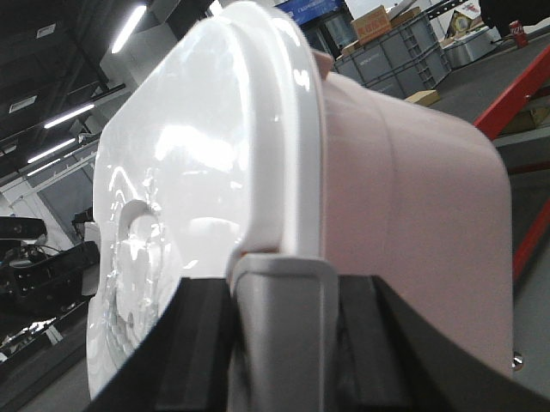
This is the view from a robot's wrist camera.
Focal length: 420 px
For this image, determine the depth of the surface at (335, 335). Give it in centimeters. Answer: ~9.5 centimetres
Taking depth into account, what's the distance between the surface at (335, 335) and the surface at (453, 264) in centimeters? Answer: ~8.6 centimetres
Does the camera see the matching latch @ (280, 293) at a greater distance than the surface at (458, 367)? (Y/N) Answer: Y
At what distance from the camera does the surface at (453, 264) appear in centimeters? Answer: ~16.2 centimetres
